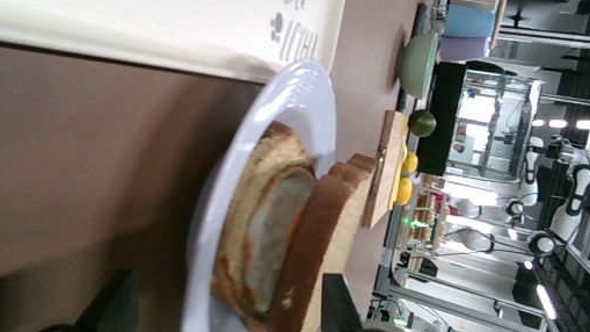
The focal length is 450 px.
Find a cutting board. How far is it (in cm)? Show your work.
Location: (391, 151)
Edge pixels: (376, 223), (400, 113)
Span in pixels = sqrt((400 - 376)^2 + (223 - 113)^2) = 113 px
Real span ≈ 23.3 cm
Distance = focal length * real span / span in pixels = 450 * 23.3 / 113 = 92.8 cm
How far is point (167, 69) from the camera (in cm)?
19.6
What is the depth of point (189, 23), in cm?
20.1
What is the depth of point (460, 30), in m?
1.081
